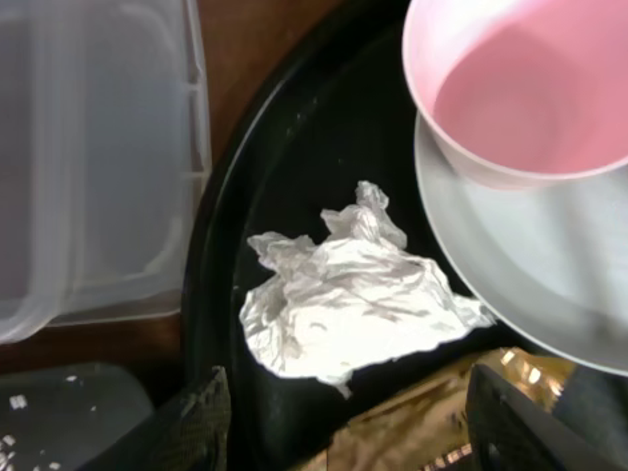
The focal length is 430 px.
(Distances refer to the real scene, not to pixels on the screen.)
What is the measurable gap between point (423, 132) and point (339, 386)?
4.83 inches

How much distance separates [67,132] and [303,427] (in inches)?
8.06

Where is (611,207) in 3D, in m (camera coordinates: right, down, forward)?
(0.130, -0.012, 0.177)

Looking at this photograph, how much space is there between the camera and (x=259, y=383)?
0.214m

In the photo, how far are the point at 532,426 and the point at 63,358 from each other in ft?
0.816

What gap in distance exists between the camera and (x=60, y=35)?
260 mm

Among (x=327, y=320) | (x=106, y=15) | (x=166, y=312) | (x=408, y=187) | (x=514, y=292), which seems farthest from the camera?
(x=106, y=15)

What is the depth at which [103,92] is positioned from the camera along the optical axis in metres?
0.250

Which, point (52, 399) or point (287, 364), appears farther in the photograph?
point (52, 399)

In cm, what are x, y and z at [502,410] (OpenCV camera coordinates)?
(3.2, 3.0, 7.1)

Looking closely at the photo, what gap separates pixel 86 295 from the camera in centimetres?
23.9

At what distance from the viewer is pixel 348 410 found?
0.202 meters

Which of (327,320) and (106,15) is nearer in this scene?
(327,320)

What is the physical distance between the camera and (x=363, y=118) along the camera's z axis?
21.2 centimetres

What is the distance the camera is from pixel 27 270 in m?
0.251

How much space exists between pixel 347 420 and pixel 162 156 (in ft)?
0.534

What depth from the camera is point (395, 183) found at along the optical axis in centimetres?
20.5

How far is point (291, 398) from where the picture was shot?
21.0 centimetres

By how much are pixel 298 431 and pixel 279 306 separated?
0.214 feet

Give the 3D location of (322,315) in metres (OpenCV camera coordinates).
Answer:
(0.003, 0.029, 0.160)

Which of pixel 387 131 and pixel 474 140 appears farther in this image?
pixel 387 131

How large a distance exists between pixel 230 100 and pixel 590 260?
193mm

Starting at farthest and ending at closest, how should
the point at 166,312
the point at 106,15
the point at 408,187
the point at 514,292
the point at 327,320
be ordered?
the point at 106,15, the point at 166,312, the point at 408,187, the point at 514,292, the point at 327,320
